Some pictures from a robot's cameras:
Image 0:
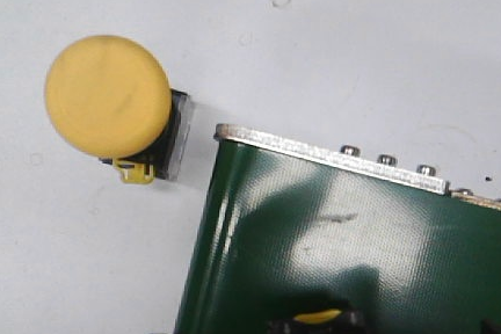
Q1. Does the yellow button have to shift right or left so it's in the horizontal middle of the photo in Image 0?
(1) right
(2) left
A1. 1

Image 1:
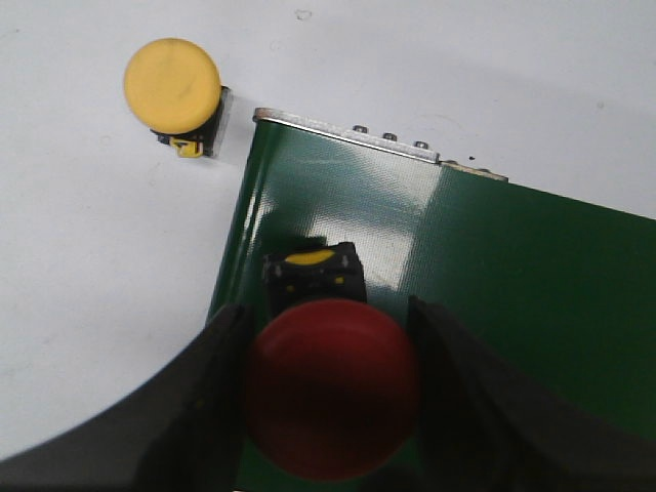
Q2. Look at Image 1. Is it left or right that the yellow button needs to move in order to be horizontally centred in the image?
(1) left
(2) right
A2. 2

